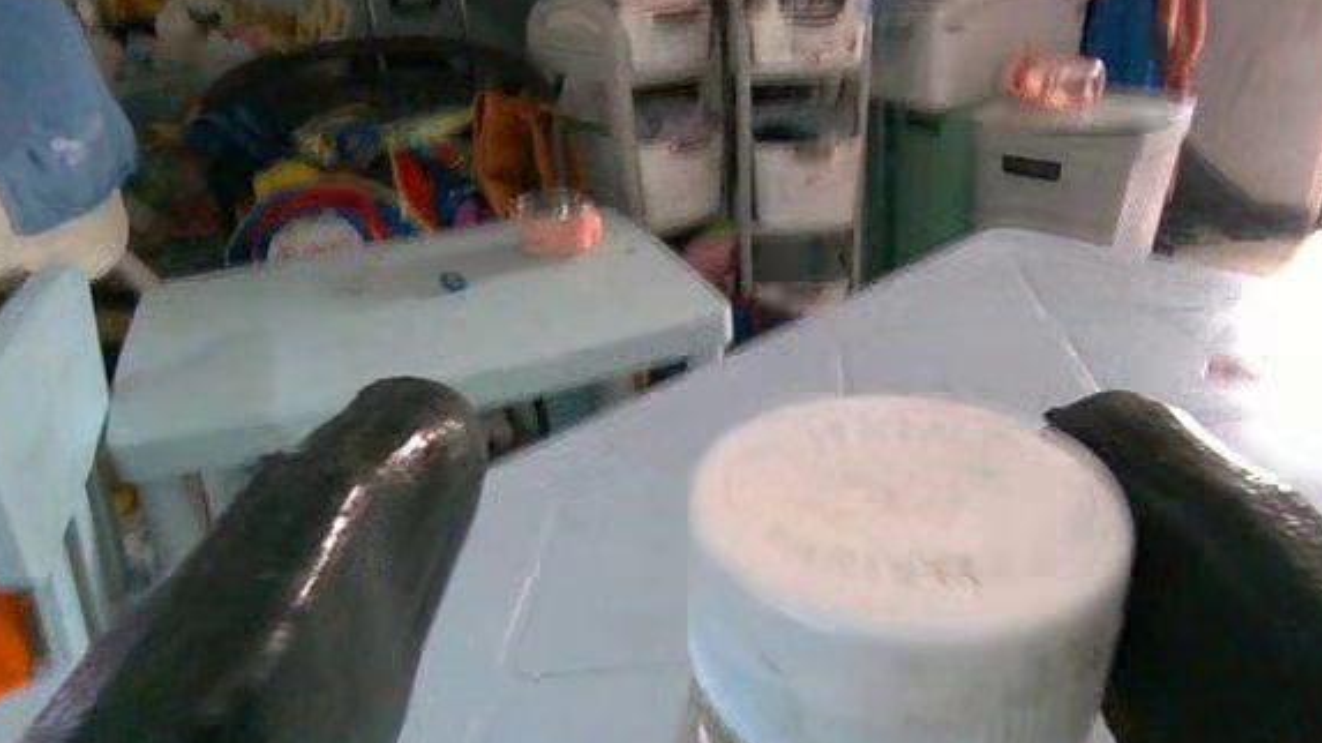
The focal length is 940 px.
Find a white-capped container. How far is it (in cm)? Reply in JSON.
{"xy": [910, 571], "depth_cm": 7.2}
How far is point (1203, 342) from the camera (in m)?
0.46
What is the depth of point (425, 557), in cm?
8.4
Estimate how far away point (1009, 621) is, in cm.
6.9
